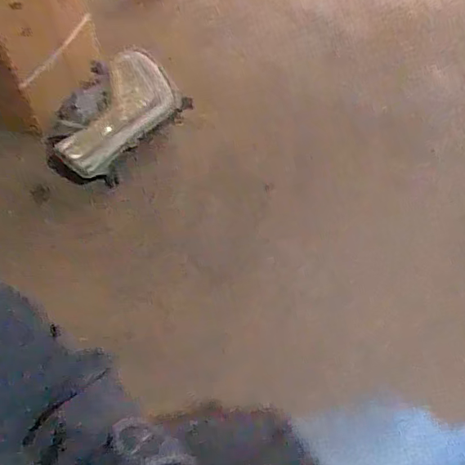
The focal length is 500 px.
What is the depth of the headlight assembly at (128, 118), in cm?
125.4
